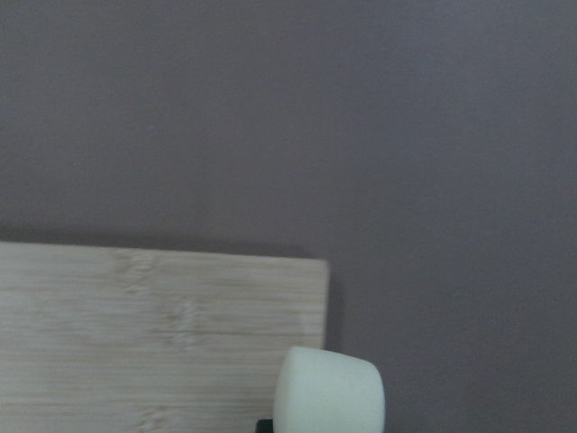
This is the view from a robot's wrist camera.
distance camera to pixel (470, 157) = 0.231 metres
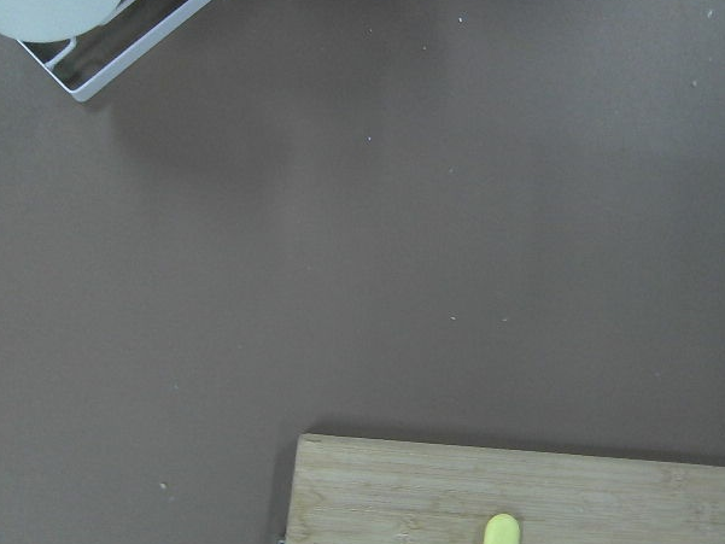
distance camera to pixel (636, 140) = 0.403 metres
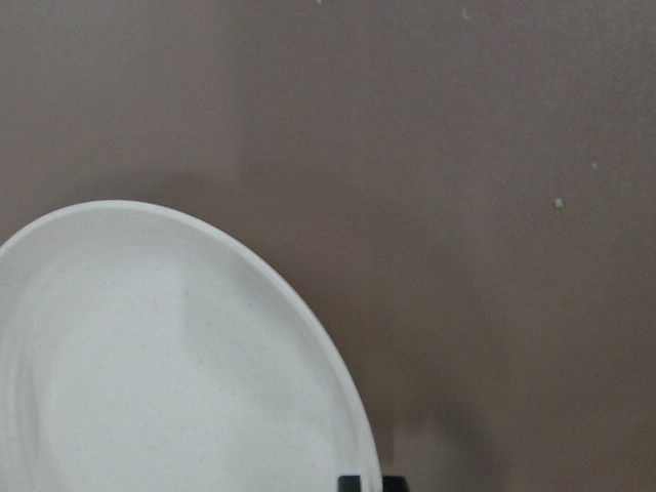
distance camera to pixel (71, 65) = 0.210 metres
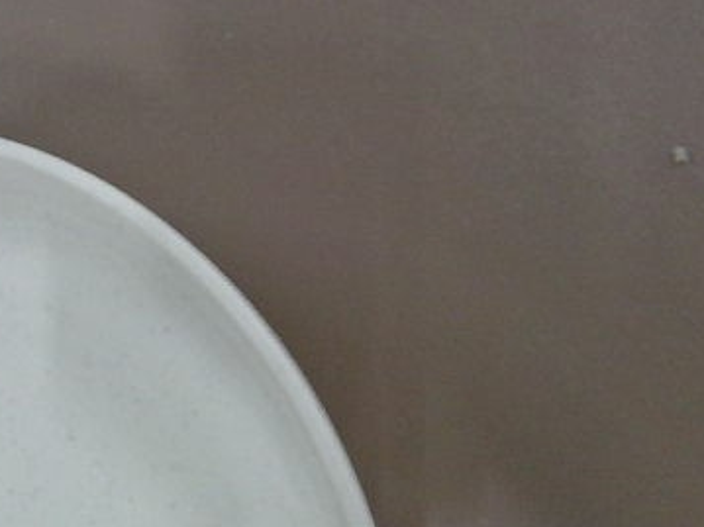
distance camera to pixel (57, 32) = 0.202 metres
